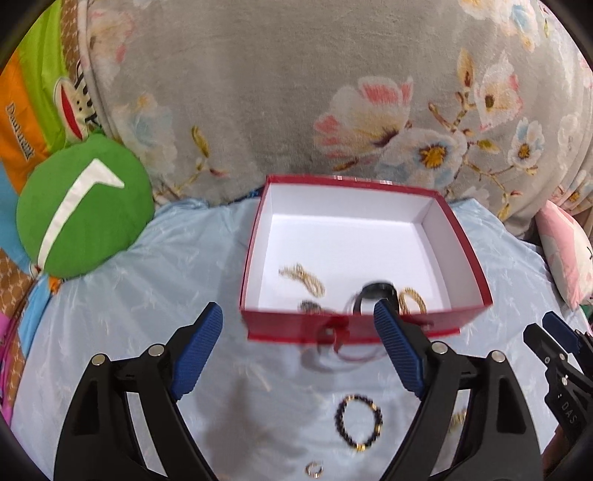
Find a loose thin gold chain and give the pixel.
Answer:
(304, 278)

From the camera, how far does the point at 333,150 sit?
16.31 inches

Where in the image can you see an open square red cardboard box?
[460, 236]

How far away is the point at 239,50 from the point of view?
259mm

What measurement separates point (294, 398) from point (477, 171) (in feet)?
1.992

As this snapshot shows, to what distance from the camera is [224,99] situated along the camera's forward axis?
1.071 ft

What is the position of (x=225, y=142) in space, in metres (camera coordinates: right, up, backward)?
(-0.135, 0.187, -0.393)

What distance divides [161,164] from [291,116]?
0.303 meters

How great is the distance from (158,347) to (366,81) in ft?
1.358

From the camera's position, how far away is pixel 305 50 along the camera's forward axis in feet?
0.853

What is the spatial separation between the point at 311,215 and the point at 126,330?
1.268ft

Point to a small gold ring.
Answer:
[314,470]

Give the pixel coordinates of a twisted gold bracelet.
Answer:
[413, 296]

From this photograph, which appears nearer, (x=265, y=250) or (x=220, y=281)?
(x=220, y=281)

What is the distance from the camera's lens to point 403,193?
1.269ft

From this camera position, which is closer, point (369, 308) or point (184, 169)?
point (369, 308)

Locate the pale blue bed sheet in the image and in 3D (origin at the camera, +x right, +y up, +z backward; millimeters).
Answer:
(129, 315), at (-263, -118, -275)

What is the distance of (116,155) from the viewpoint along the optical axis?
1.197 ft

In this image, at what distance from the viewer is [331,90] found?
1.033 ft

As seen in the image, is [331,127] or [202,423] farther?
[331,127]

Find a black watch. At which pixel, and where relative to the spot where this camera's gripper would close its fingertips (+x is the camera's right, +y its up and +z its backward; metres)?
(374, 292), offset (0.110, -0.038, -0.171)

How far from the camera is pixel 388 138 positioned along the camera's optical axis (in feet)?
1.269

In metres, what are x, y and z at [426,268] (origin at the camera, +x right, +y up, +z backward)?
(0.232, -0.052, -0.362)
